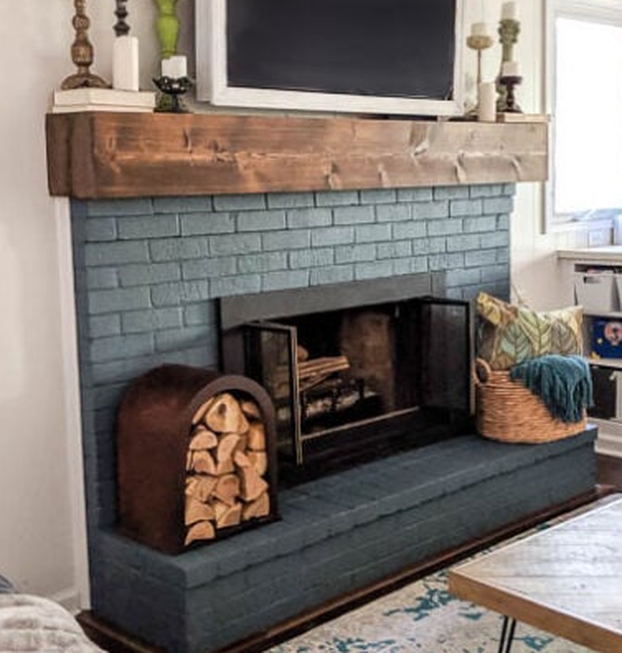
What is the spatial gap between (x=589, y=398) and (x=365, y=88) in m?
1.38

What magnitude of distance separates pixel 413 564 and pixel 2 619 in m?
1.66

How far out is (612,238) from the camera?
497cm

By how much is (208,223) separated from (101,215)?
1.21ft

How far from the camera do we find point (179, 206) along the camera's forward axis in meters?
3.09

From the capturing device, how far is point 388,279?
3751 millimetres

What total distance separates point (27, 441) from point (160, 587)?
1.83 ft

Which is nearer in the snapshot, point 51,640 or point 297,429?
point 51,640

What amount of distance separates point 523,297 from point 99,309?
85.3 inches

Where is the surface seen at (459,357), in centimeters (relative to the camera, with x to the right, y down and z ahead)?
(54, 11, 386)

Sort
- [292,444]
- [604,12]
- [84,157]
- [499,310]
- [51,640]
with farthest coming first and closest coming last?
[604,12] → [499,310] → [292,444] → [84,157] → [51,640]

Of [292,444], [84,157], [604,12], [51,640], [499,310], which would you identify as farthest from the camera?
[604,12]

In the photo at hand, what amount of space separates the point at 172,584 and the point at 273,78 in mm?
1510

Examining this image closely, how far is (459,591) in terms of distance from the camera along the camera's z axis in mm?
2250

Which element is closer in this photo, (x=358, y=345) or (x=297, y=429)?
(x=297, y=429)

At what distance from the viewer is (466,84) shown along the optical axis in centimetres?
412

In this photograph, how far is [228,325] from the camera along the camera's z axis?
3.25 meters

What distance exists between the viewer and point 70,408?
3034 millimetres

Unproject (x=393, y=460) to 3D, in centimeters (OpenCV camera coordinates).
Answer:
(28, 45, 357)

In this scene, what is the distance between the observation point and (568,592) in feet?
7.04

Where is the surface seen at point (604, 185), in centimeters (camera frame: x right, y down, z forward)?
(139, -67, 496)

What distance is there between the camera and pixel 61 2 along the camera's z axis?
293 centimetres
